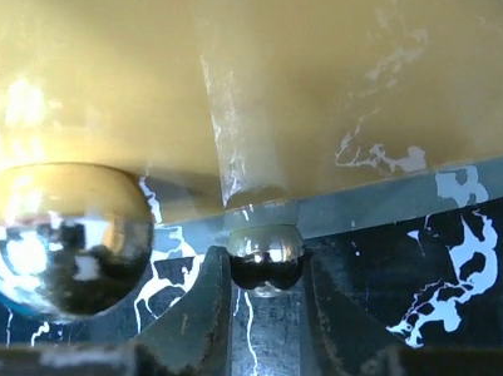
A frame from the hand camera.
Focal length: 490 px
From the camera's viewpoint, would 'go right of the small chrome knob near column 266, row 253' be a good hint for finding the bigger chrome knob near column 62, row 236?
no
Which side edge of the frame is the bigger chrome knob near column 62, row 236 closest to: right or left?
left
